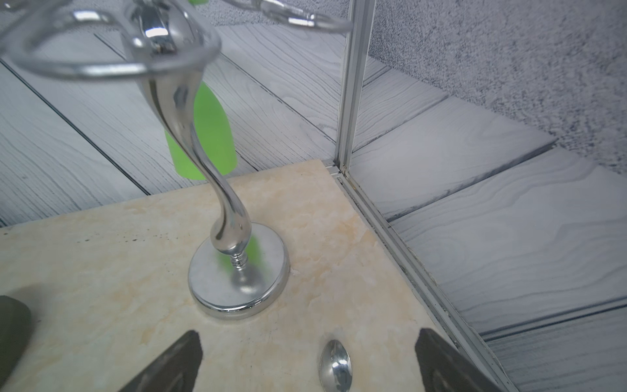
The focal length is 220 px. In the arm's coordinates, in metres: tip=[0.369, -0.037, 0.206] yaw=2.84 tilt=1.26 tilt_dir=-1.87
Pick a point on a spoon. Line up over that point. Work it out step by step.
Spoon: at (336, 364)
Going straight down, the gripper lands: below the image
Error right in the image ≈ 0.029 m
Error up in the image ≈ 0.029 m
Image right, in the arm's axes = (cos(yaw), sin(yaw)) = (cos(2.84), sin(2.84)) = (-0.955, 0.297)
Image up, in the arm's axes = (-sin(yaw), cos(yaw)) = (-0.297, -0.955)
Move = error right × image right + error up × image up = 0.029 × (-0.955, 0.297) + 0.029 × (-0.297, -0.955) = (-0.036, -0.019) m
Goal = tip + move = (0.369, -0.037) + (-0.036, -0.019) = (0.333, -0.056) m
Length of the move = √((-0.036)² + (-0.019)²) = 0.041 m
Lined up already (within 0.02 m)? 0.041 ≥ 0.02, so no
